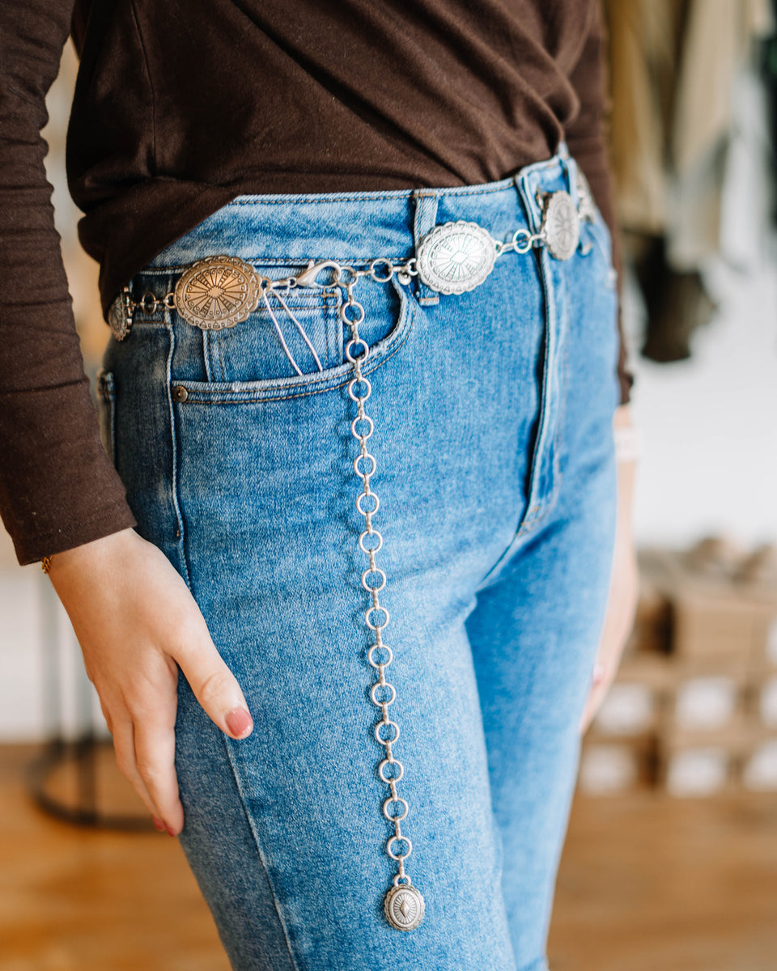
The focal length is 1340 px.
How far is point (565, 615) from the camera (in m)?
0.867
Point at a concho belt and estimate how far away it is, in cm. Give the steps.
Pixel: (435, 270)
Opposite edges: (359, 270), (388, 922)
Span in the image = sqrt((388 - 359)**2 + (922 - 270)**2) = 653 px
True span ~ 35.8 cm
Depth = focal length * true span / span in the image = 1340 * 35.8 / 653 = 73.5 cm
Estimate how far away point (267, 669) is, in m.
0.721
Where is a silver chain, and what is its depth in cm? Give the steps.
Pixel: (374, 610)
Opposite edges: (350, 270), (403, 926)
Span in the image = sqrt((403 - 350)**2 + (926 - 270)**2) = 658 px
True span ~ 35.9 cm
Depth = focal length * true span / span in the image = 1340 * 35.9 / 658 = 73.1 cm
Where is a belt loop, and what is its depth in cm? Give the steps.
Pixel: (418, 234)
Opposite edges: (423, 189), (426, 305)
Span in the image = sqrt((426 - 423)**2 + (305 - 189)**2) = 116 px
True span ~ 6.5 cm
Depth = focal length * true span / span in the image = 1340 * 6.5 / 116 = 75.1 cm
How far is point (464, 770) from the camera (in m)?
0.758
